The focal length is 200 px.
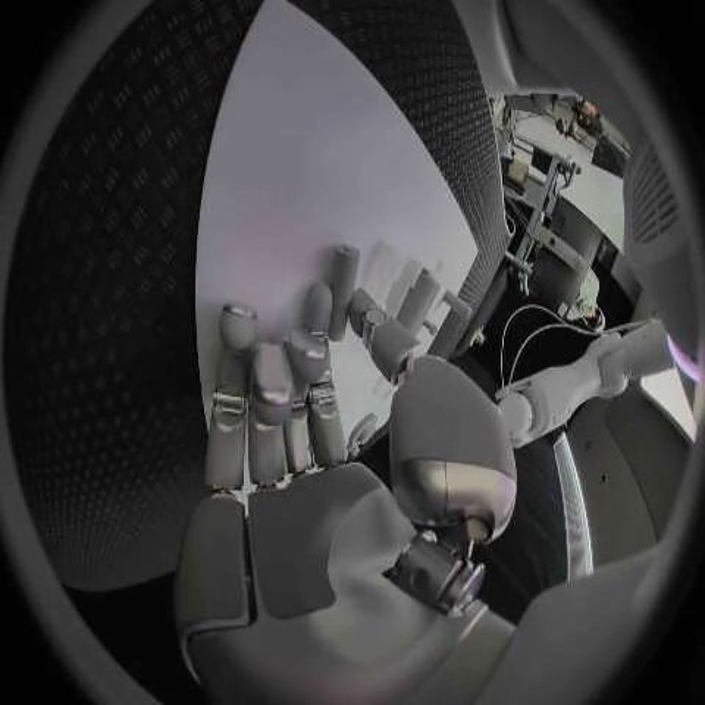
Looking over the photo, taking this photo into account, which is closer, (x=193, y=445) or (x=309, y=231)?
(x=309, y=231)

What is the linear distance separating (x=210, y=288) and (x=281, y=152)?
0.191ft

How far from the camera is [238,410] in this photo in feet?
0.282

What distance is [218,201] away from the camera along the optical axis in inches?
2.40

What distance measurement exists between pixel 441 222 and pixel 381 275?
0.089 m

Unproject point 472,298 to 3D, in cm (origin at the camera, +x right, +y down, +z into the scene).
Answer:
(33.3, -11.2, 45.7)

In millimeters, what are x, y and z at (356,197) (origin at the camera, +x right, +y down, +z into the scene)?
(5, -71, 100)

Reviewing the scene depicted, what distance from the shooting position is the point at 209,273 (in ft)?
0.241

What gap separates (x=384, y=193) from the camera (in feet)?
0.359

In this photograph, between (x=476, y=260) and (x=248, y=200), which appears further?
(x=476, y=260)

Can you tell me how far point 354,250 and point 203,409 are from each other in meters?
0.127

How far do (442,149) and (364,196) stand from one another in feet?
0.297

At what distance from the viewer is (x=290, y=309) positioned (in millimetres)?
113

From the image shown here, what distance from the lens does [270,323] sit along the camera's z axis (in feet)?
0.359

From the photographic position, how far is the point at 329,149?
76 millimetres

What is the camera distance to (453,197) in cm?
15.9

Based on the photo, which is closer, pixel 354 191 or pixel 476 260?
pixel 354 191

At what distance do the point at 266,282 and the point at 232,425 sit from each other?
0.060 m

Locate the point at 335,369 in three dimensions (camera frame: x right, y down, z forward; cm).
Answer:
(-1.0, 1.3, 17.9)

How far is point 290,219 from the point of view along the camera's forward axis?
85 millimetres

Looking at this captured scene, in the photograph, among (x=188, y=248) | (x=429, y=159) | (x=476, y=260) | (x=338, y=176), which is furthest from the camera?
(x=476, y=260)

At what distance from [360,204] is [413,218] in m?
0.058

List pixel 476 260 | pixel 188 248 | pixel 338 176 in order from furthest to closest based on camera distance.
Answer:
pixel 476 260
pixel 338 176
pixel 188 248
